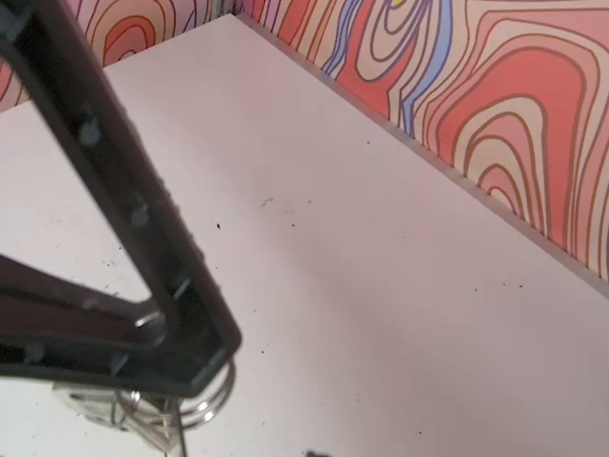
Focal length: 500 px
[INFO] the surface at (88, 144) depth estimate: 6 centimeters
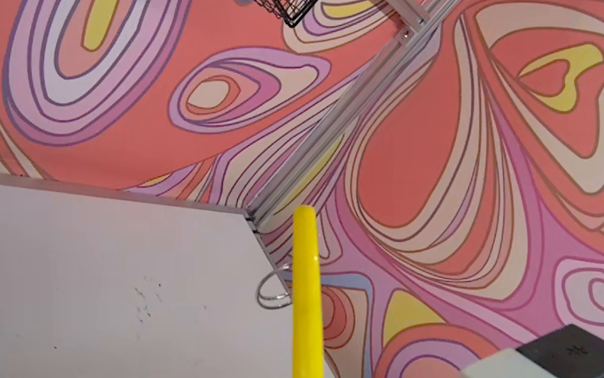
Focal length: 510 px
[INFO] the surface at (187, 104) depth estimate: 75 centimeters
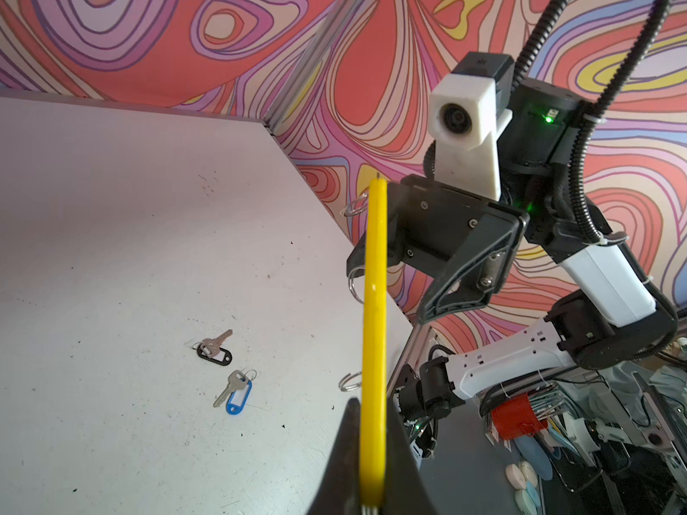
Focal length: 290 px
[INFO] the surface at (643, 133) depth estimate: 52 centimeters
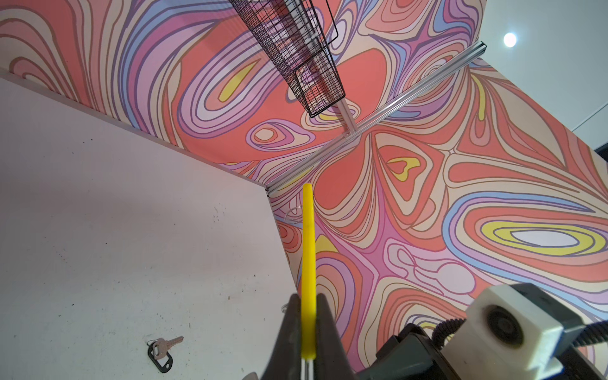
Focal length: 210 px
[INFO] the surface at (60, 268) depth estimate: 30 centimeters
